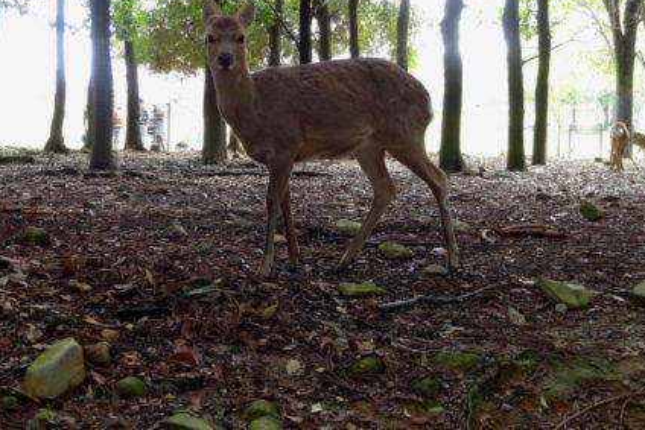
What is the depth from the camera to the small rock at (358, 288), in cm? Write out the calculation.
Edge pixels: (338, 290), (381, 288)
Physical size across the view ≈ 27.0 cm
Apparent size = √((381 − 338)² + (290 − 288)²) = 43 px
Focal length ≈ 700 px
Depth = focal length × physical size / apparent size = 700 × 27.0 / 43 = 439.5 cm
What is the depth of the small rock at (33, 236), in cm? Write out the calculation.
Edge pixels: (20, 234), (51, 241)
Physical size across the view ≈ 24.0 cm
Apparent size = √((51 − 20)² + (241 − 234)²) = 32 px
Depth = focal length × physical size / apparent size = 700 × 24.0 / 32 = 525.0 cm
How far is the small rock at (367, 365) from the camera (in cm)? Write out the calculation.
Edge pixels: (352, 366), (385, 366)
Physical size across the view ≈ 15.6 cm
Apparent size = 385 − 352 = 33 px
Depth = focal length × physical size / apparent size = 700 × 15.6 / 33 = 330.9 cm
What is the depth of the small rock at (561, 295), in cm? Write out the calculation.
Edge pixels: (536, 284), (592, 298)
Physical size across the view ≈ 34.2 cm
Apparent size = √((592 − 536)² + (298 − 284)²) = 58 px
Depth = focal length × physical size / apparent size = 700 × 34.2 / 58 = 412.8 cm
